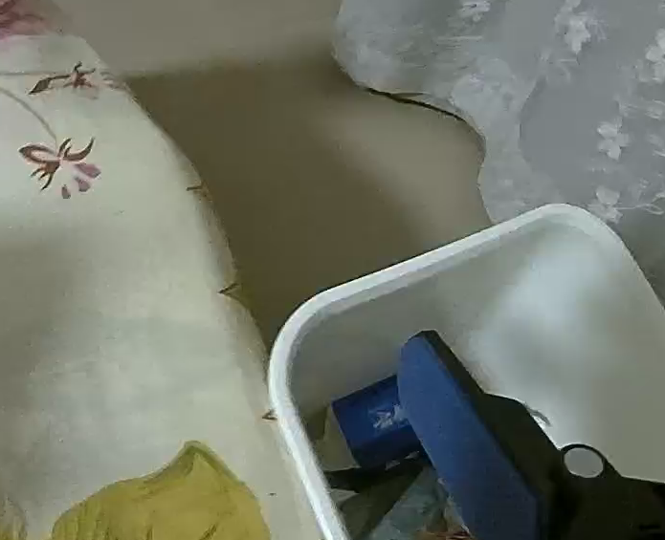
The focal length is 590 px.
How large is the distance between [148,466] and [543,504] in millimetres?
180

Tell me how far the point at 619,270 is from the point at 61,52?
36.9 centimetres

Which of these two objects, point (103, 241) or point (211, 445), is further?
point (103, 241)

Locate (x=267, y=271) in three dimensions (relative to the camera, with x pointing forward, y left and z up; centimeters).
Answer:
(57.1, 6.3, -0.2)

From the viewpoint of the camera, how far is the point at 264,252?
1.907 ft

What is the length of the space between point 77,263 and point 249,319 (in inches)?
3.28

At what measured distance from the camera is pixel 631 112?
41.0cm

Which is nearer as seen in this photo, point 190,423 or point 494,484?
point 494,484

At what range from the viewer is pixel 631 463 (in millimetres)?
341

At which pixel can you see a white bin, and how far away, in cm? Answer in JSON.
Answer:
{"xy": [527, 260], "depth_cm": 35.3}

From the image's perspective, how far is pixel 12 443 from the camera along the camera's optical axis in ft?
0.678

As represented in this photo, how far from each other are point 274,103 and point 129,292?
0.475 m

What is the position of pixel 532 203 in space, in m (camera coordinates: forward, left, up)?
(0.552, -0.198, 0.057)

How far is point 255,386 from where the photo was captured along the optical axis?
0.245 meters

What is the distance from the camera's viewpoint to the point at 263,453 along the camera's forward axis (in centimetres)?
23.1

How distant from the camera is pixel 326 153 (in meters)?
0.654

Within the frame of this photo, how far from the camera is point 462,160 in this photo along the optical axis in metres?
0.684

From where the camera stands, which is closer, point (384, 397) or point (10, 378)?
point (10, 378)
